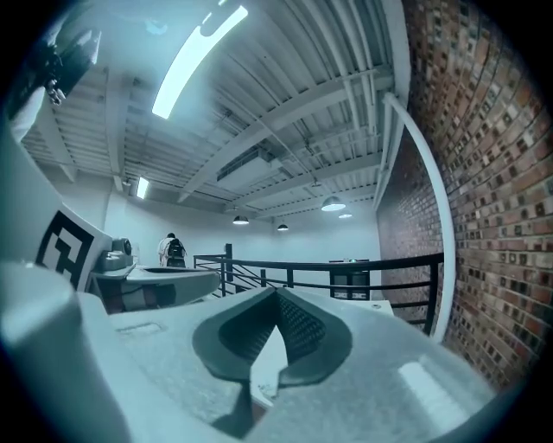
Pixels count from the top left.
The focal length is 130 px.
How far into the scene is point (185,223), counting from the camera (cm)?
The camera is 394.4 centimetres from point (185,223).
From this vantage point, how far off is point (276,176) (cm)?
Somewhere near 329.6 centimetres.
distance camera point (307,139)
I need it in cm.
Looks like 200.6 centimetres.
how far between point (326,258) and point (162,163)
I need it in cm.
The distance is about 645.0 centimetres.
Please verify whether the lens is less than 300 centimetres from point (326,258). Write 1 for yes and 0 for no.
0
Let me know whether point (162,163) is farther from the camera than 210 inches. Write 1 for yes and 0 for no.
0
